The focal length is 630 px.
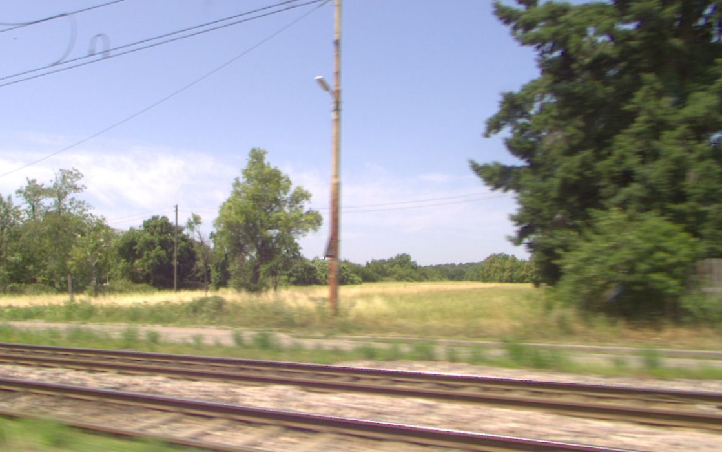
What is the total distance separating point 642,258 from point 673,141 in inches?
214

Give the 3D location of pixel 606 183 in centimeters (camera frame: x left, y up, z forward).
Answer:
(-788, 126, 2251)

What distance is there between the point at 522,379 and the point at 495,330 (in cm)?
921

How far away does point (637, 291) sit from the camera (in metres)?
16.8

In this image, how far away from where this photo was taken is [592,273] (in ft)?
56.2

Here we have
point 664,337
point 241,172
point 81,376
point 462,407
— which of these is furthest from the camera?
point 241,172

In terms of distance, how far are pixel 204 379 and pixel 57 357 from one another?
4.65 meters

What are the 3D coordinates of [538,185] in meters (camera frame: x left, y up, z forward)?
(-5.84, 1.25, 22.72)

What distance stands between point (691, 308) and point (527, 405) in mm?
10380

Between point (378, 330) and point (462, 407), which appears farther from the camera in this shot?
point (378, 330)

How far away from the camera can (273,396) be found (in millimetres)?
7618

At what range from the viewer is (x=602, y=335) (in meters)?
16.7

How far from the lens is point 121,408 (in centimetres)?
724

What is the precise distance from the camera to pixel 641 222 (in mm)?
20492

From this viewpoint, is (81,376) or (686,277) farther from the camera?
(686,277)

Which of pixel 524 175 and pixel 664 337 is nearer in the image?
pixel 664 337

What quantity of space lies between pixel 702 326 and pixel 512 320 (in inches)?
181

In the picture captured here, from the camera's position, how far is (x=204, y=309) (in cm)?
2192

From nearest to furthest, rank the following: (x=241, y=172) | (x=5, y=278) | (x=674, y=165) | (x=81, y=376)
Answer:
1. (x=81, y=376)
2. (x=674, y=165)
3. (x=241, y=172)
4. (x=5, y=278)

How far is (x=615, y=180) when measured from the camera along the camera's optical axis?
2245 centimetres

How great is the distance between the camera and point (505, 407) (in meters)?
7.65

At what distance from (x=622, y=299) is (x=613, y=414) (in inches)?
438

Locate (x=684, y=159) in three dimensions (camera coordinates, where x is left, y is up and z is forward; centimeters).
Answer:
(-909, 173, 2002)
